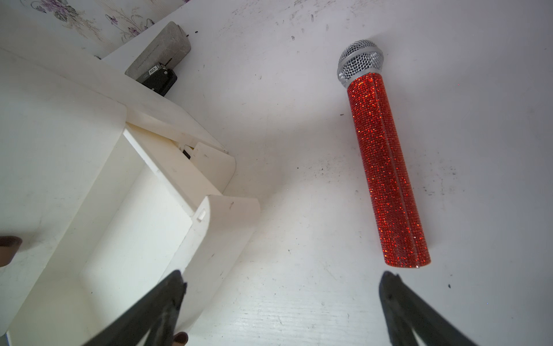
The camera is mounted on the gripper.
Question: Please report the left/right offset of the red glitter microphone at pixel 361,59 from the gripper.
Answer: right 0.090 meters

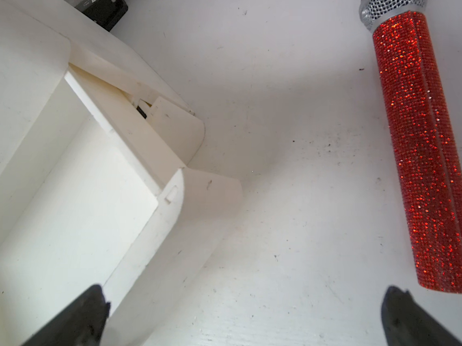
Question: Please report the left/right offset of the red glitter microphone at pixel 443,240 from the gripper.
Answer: right 0.132 meters

